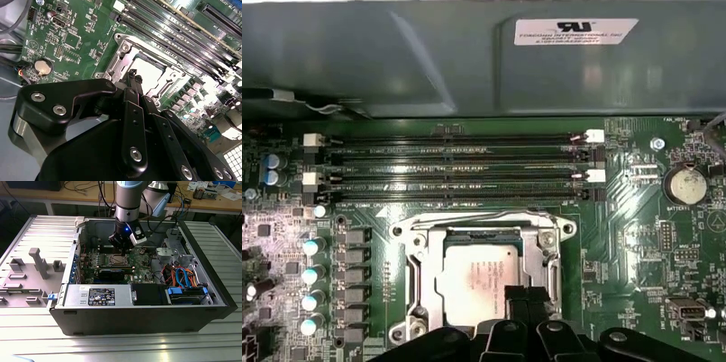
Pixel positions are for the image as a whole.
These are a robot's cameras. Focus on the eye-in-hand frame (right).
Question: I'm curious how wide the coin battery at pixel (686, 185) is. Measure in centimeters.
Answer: 2.3

